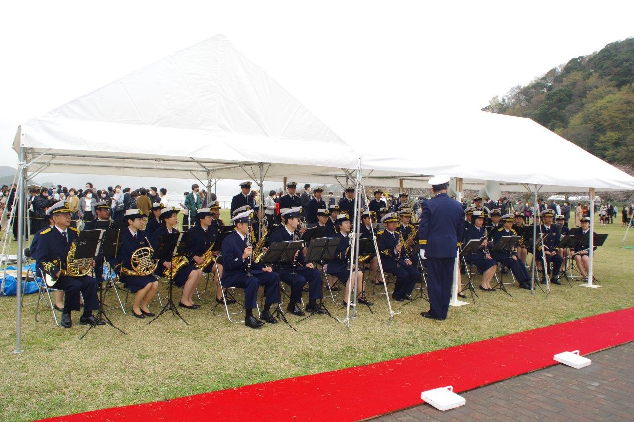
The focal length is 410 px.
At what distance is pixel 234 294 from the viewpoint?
324 inches

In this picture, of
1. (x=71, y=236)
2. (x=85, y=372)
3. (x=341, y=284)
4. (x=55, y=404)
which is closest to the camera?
(x=55, y=404)

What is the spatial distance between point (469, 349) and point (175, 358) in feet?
12.7

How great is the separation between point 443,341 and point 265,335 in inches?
102

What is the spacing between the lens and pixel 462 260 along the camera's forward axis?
405 inches

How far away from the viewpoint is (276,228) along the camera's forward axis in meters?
7.23

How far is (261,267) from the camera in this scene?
6652mm

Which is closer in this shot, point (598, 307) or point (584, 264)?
point (598, 307)

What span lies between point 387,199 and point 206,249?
58.1 ft

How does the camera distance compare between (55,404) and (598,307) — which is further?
(598,307)

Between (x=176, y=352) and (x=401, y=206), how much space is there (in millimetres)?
12667

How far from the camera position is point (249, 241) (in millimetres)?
6605

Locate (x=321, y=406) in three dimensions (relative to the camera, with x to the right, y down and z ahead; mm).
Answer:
(40, 1868, 3906)

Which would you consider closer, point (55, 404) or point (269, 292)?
point (55, 404)

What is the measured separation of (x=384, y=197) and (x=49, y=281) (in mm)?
18704

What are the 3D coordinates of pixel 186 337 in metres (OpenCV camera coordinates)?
(-1.80, 1.75, 5.68)

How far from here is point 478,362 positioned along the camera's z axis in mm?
5207

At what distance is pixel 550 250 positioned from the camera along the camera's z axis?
34.9 ft

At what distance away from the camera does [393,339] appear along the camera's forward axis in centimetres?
596

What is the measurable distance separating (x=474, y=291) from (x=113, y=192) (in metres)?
16.4

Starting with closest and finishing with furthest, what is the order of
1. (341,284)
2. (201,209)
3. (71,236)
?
1. (71,236)
2. (201,209)
3. (341,284)

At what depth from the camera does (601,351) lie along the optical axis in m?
5.75

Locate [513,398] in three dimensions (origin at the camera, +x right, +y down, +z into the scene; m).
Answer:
(2.04, 1.95, 4.25)
